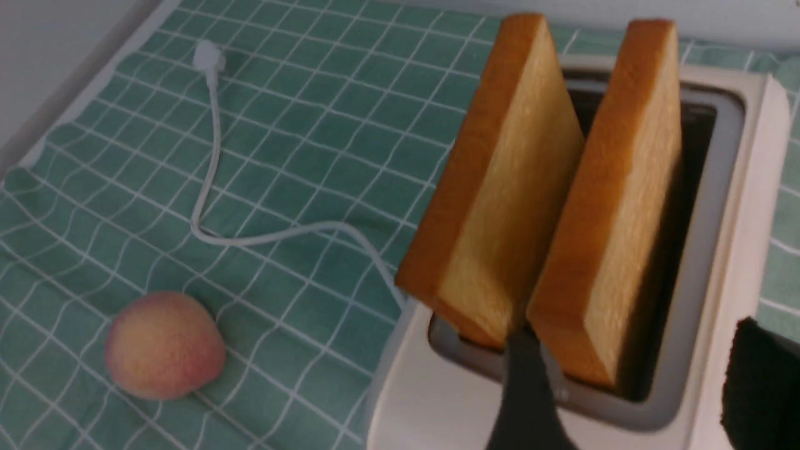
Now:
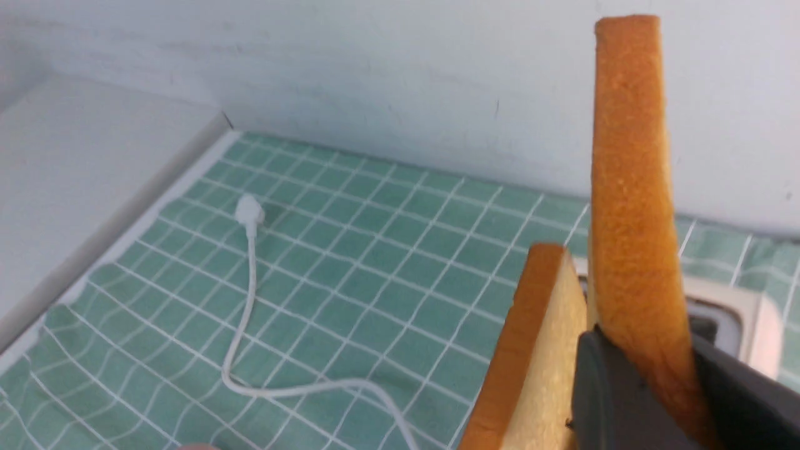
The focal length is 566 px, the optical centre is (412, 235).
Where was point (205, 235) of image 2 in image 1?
[166, 89]
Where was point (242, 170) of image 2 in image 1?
[200, 18]
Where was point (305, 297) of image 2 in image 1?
[274, 146]
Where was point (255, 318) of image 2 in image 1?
[222, 170]
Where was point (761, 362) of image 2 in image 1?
[756, 178]
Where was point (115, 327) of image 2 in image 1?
[78, 187]
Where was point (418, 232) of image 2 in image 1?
[393, 72]
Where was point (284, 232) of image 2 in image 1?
[248, 80]
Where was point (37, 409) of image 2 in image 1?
[4, 269]
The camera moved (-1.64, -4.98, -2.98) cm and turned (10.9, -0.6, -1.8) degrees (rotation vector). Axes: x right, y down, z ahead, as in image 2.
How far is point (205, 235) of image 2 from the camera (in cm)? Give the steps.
In image 1: (166, 89)
Lens distortion: small
With the camera's turn undone = (166, 89) rotated by (-10.9, 0.6, 1.8) degrees = (183, 193)
Parallax in y = 193 − 235 = -42 px
Pixels from centre = 193 − 235 = -42 px
Depth = (focal length × move down − pixels from centre × move ahead) / parallax = (566 × (-4.98) − (-42) × (-2.98)) / (-42) = (-2818.68 − 125.16) / (-42) = -2943.84 / (-42) = 70.1 cm
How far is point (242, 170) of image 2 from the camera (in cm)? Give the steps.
In image 1: (200, 18)
Lens distortion: small
With the camera's turn undone = (200, 18) rotated by (-10.9, 0.6, 1.8) degrees = (223, 129)
Parallax in y = 129 − 170 = -41 px
Pixels from centre = 129 − 235 = -106 px
Depth = (focal length × move down − pixels from centre × move ahead) / parallax = (566 × (-4.98) − (-106) × (-2.98)) / (-41) = (-2818.68 − 315.88) / (-41) = -3134.56 / (-41) = 76.5 cm
